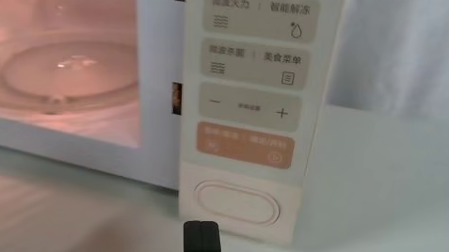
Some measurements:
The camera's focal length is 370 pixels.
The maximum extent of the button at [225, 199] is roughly 57 mm.
